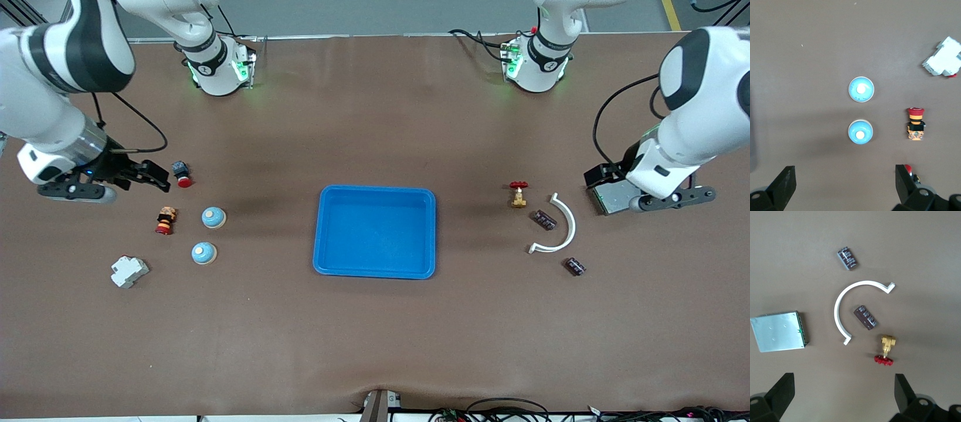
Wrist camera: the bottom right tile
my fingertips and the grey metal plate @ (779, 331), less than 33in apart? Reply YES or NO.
YES
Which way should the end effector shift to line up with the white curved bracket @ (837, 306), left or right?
left
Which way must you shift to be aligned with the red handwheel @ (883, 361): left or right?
right
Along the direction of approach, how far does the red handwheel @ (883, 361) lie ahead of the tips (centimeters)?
26.5cm
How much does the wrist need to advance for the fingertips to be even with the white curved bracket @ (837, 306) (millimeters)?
272mm
